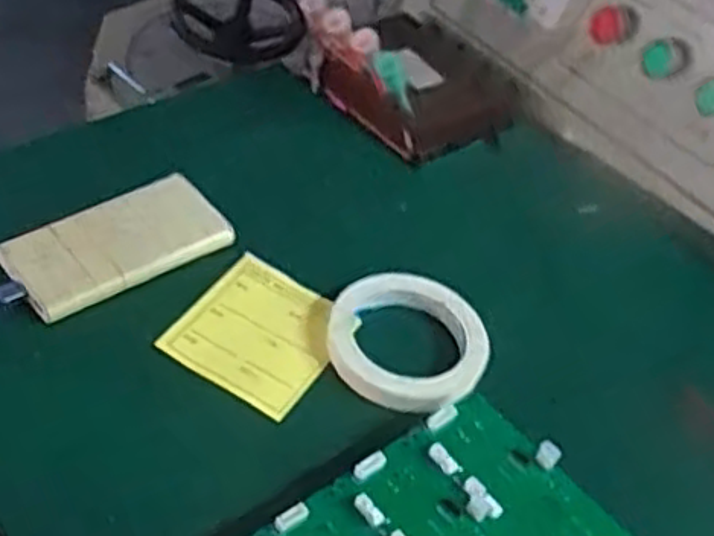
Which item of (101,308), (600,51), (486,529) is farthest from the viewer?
(600,51)

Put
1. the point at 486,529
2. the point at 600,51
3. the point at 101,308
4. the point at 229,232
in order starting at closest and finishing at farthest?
the point at 486,529
the point at 101,308
the point at 229,232
the point at 600,51

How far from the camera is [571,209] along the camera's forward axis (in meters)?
0.735

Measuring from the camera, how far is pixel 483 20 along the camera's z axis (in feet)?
2.752

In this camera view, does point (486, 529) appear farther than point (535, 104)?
No

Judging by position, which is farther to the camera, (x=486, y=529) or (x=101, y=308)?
(x=101, y=308)

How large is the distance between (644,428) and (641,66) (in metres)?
0.281

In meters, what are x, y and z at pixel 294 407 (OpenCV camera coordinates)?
(-0.039, 0.087, 0.553)

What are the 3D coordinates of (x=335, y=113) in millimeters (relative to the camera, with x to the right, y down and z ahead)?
(-21, -124, 767)

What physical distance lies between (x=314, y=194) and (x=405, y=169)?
0.090 meters

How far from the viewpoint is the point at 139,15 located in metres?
1.180

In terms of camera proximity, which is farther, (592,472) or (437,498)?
(592,472)

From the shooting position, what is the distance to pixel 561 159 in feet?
2.542

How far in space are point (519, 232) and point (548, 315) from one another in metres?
0.075

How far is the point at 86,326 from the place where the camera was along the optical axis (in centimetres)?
56.5

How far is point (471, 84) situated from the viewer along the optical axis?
0.817 m

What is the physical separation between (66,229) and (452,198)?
29.8 cm

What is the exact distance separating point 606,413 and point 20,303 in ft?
1.302

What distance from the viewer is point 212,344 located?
0.572m

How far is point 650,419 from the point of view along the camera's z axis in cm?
62.5

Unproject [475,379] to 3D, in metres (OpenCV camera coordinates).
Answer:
(0.073, 0.072, 0.575)

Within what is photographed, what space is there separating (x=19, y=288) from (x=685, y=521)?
0.447m

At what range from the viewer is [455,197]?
728 mm
